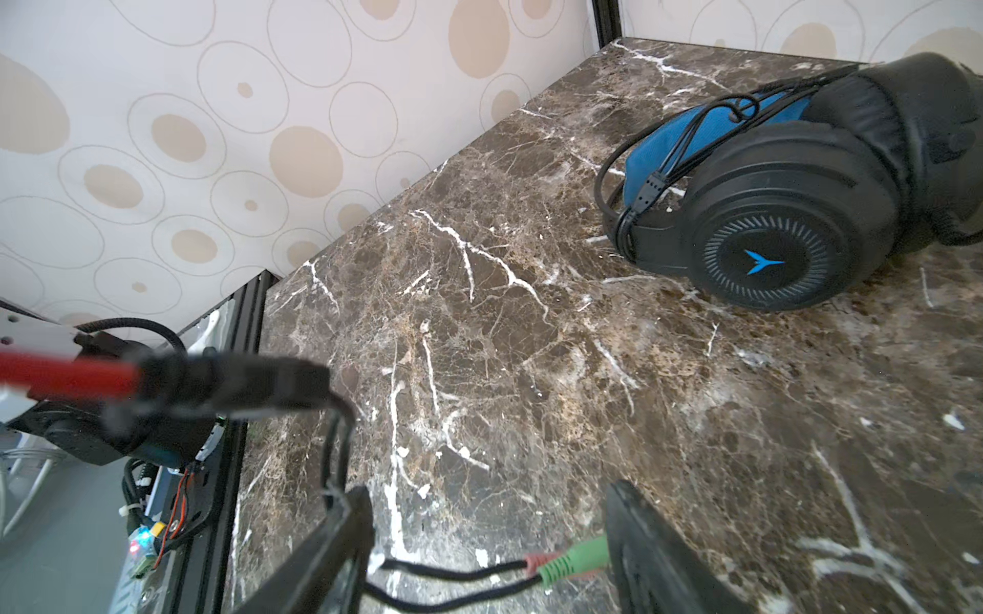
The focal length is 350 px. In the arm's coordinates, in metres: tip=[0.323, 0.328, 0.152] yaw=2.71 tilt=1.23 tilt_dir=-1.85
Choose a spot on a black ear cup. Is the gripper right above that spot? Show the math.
Black ear cup: at (790, 203)
Going straight down, the gripper lands at: (587, 565)
Gap right in the picture ≈ 0.141 m
Gap up in the picture ≈ 0.120 m
Picture right, in the arm's axes = (cos(yaw), sin(yaw)) = (cos(2.71), sin(2.71)) = (-0.908, 0.418)
Picture up, in the arm's axes = (-sin(yaw), cos(yaw)) = (-0.418, -0.908)
Move = gap right * picture right + gap up * picture up = 0.141 * (-0.908, 0.418) + 0.120 * (-0.418, -0.908) = (-0.178, -0.050) m
Target = tip + move = (0.323, 0.328) + (-0.178, -0.050) = (0.145, 0.278) m
Length of the move = sqrt((-0.178)^2 + (-0.050)^2) = 0.185 m
Lined up (within 0.02 m)? 0.185 >= 0.02, so no
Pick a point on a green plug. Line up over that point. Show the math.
Green plug: at (589, 555)
Going straight down, the gripper lands at: (587, 565)
Gap right in the picture ≈ 0.002 m
Gap up in the picture ≈ 0.004 m
Picture right, in the arm's axes = (cos(yaw), sin(yaw)) = (cos(2.71), sin(2.71)) = (-0.908, 0.418)
Picture up, in the arm's axes = (-sin(yaw), cos(yaw)) = (-0.418, -0.908)
Move = gap right * picture right + gap up * picture up = 0.002 * (-0.908, 0.418) + 0.004 * (-0.418, -0.908) = (-0.003, -0.003) m
Target = tip + move = (0.323, 0.328) + (-0.003, -0.003) = (0.320, 0.325) m
Length of the move = sqrt((-0.003)^2 + (-0.003)^2) = 0.004 m
Already lined up (within 0.02 m)? 0.004 < 0.02, so yes
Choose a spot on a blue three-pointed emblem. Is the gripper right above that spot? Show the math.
Blue three-pointed emblem: at (763, 263)
Going straight down, the gripper lands at: (587, 565)
Gap right in the picture ≈ 0.132 m
Gap up in the picture ≈ 0.117 m
Picture right, in the arm's axes = (cos(yaw), sin(yaw)) = (cos(2.71), sin(2.71)) = (-0.908, 0.418)
Picture up, in the arm's axes = (-sin(yaw), cos(yaw)) = (-0.418, -0.908)
Move = gap right * picture right + gap up * picture up = 0.132 * (-0.908, 0.418) + 0.117 * (-0.418, -0.908) = (-0.169, -0.051) m
Target = tip + move = (0.323, 0.328) + (-0.169, -0.051) = (0.154, 0.277) m
Length of the move = sqrt((-0.169)^2 + (-0.051)^2) = 0.177 m
Lined up (within 0.02 m)? 0.177 >= 0.02, so no
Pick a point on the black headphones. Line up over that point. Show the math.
Black headphones: at (837, 162)
Going straight down, the gripper lands at: (587, 565)
Gap right in the picture ≈ 0.163 m
Gap up in the picture ≈ 0.127 m
Picture right, in the arm's axes = (cos(yaw), sin(yaw)) = (cos(2.71), sin(2.71)) = (-0.908, 0.418)
Picture up, in the arm's axes = (-sin(yaw), cos(yaw)) = (-0.418, -0.908)
Move = gap right * picture right + gap up * picture up = 0.163 * (-0.908, 0.418) + 0.127 * (-0.418, -0.908) = (-0.201, -0.047) m
Target = tip + move = (0.323, 0.328) + (-0.201, -0.047) = (0.122, 0.281) m
Length of the move = sqrt((-0.201)^2 + (-0.047)^2) = 0.206 m
Already lined up (within 0.02 m)? 0.206 >= 0.02, so no
